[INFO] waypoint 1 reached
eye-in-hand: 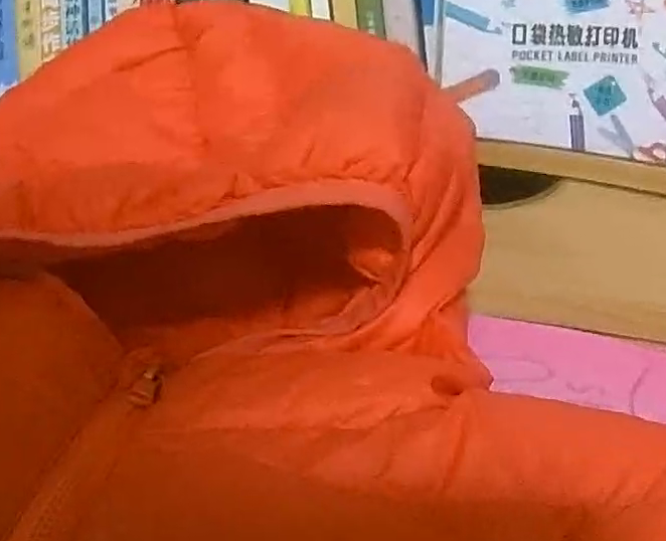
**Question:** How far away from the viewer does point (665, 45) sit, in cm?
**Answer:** I'd say 30.0 centimetres.

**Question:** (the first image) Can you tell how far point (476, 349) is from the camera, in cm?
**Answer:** Its depth is about 31.3 centimetres.

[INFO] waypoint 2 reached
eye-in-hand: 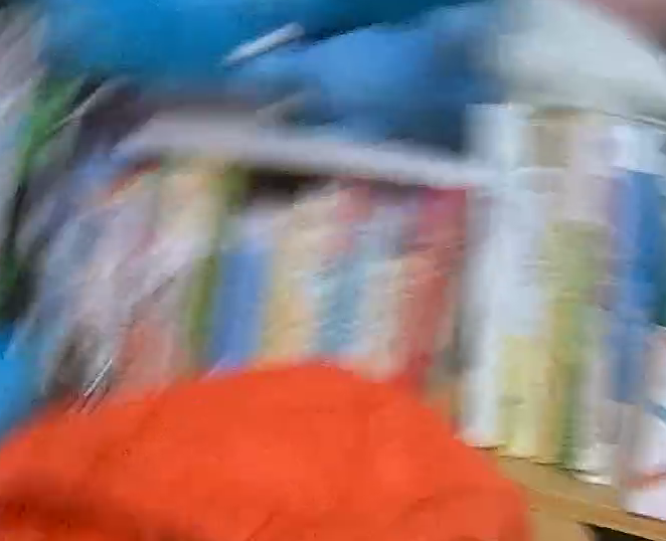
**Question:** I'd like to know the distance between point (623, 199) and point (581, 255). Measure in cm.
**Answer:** Roughly 4.3 centimetres in a straight line.

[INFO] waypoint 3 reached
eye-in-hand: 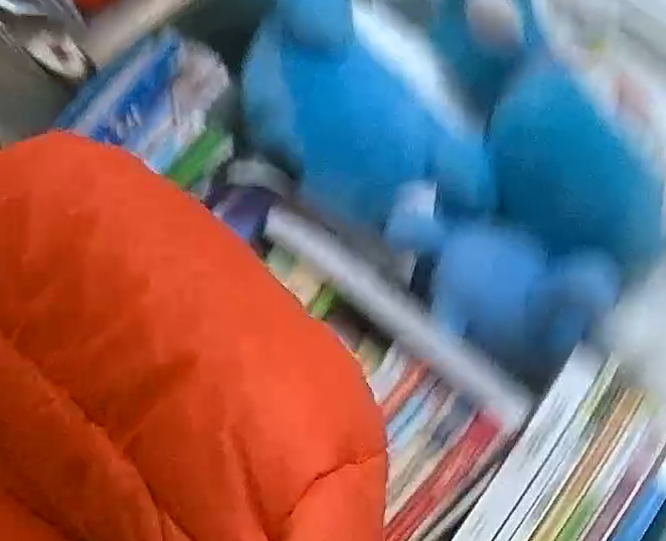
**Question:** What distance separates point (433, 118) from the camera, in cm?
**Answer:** It's about 47.6 centimetres away.

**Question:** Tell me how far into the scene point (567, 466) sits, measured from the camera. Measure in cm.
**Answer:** Point (567, 466) sits about 44.7 centimetres away.

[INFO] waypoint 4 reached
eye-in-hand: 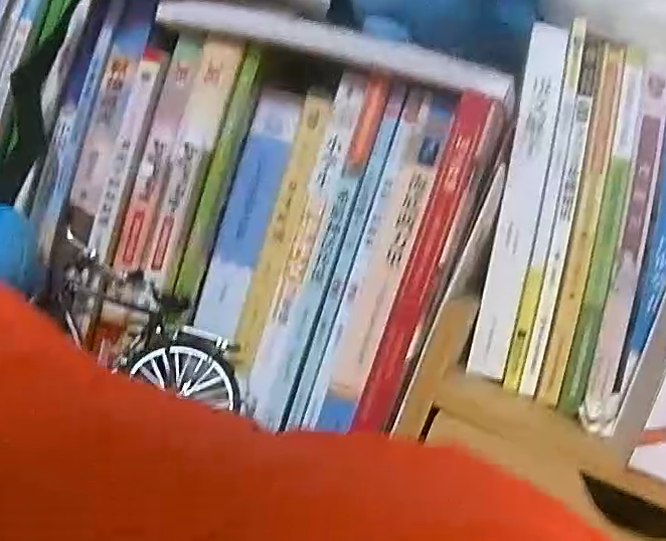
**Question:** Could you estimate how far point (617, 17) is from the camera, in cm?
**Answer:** It's 40.7 centimetres away.

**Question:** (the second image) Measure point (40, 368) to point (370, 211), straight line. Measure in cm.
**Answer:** Somewhere around 20.5 centimetres.

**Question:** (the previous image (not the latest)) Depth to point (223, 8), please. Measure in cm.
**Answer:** Roughly 49.1 centimetres.

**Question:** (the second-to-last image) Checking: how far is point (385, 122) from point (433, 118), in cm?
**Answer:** They're about 3.3 centimetres apart.

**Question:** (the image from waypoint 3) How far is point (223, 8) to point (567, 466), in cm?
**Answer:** Looks like 37.3 centimetres.

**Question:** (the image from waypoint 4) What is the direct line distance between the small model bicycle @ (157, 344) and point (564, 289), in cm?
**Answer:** Somewhere around 22.6 centimetres.

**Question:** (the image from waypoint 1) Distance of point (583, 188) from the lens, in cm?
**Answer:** Close to 31.9 centimetres.

